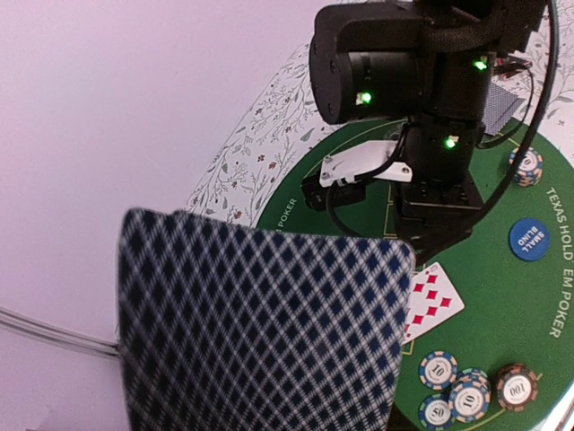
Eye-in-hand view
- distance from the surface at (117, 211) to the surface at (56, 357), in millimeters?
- ~337 millimeters
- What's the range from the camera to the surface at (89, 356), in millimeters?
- Depth: 535 millimeters.
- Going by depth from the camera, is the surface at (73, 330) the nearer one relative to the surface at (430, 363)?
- Nope.
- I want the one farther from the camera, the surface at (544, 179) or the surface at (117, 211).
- The surface at (117, 211), I'd say.
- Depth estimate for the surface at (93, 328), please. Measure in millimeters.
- It's 567 millimeters away.
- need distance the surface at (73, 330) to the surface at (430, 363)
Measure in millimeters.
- Close to 682 millimeters.
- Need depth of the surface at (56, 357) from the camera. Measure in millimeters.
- It's about 452 millimeters away.
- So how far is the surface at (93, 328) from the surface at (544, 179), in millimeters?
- Just about 850 millimeters.
